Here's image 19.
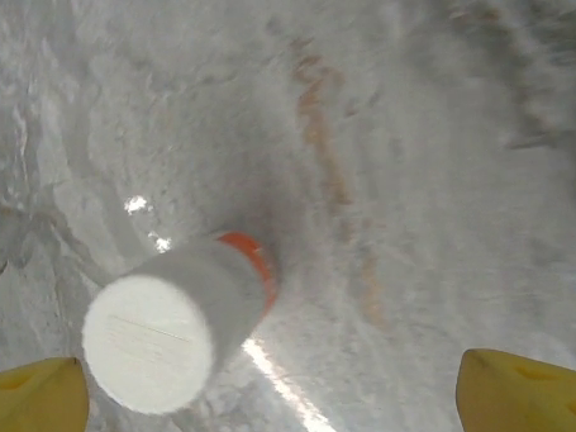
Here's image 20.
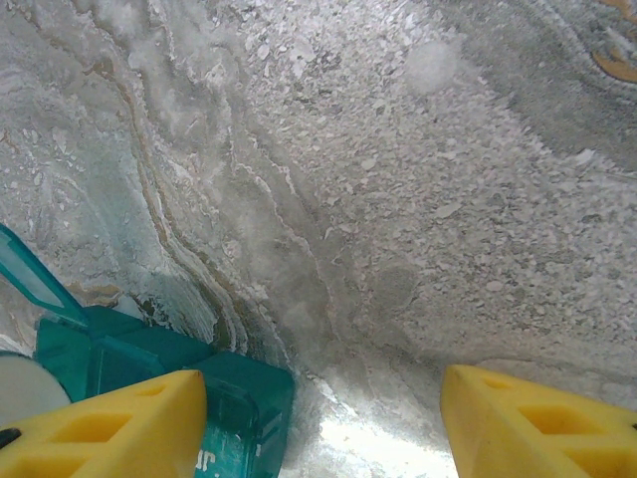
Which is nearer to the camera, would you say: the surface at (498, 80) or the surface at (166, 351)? The surface at (498, 80)
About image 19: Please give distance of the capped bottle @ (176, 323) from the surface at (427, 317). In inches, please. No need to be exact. 4 inches
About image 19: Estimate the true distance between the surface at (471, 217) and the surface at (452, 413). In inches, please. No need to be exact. 3 inches
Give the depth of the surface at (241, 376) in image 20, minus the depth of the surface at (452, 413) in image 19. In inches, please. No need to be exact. -4 inches
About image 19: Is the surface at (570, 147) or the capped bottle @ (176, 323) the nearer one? The capped bottle @ (176, 323)
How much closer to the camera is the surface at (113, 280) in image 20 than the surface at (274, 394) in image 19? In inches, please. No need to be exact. 3 inches
